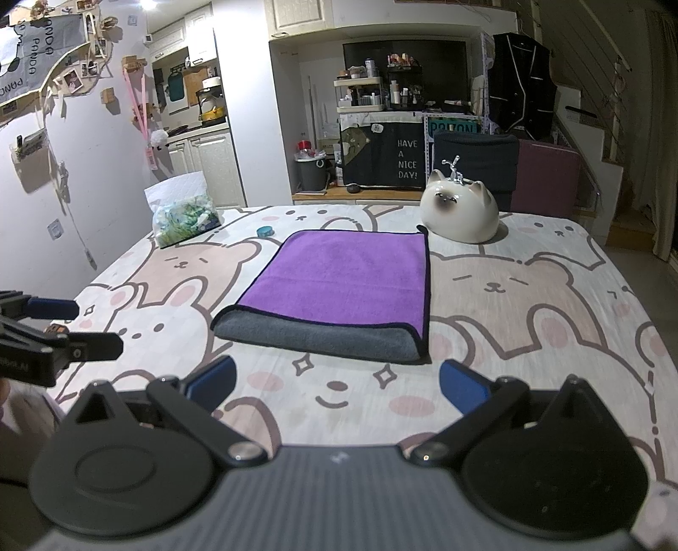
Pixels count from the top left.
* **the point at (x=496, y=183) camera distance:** 1.203 meters.
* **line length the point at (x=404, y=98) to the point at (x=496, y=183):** 1.109 meters.
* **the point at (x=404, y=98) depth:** 1.867 meters.
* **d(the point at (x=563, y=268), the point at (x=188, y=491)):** 0.639 meters.
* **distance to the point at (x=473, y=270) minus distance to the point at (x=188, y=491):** 0.472 meters.
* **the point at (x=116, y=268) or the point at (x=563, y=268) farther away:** The point at (x=116, y=268).
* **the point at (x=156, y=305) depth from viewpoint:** 0.522 meters.
